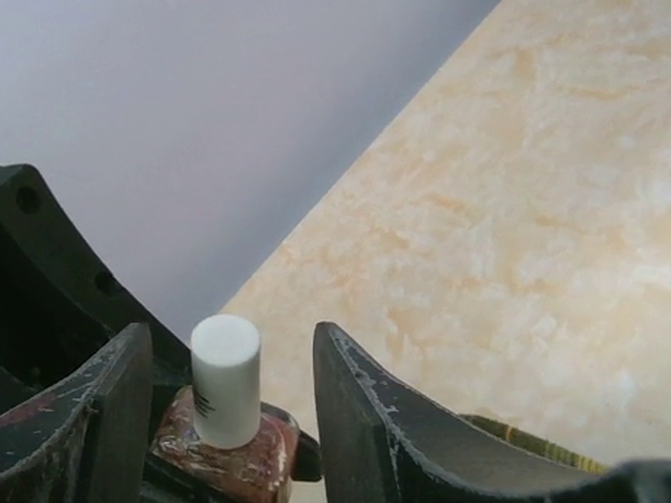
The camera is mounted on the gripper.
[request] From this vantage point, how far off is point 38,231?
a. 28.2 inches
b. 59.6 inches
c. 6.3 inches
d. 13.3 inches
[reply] c
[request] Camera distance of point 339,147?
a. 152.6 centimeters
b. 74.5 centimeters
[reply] b
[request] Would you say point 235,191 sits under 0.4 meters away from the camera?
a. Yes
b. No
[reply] b
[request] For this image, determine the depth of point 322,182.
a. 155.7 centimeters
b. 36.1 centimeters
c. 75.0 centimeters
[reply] c
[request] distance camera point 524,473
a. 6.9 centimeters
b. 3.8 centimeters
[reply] a
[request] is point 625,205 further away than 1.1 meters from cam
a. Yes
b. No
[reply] b
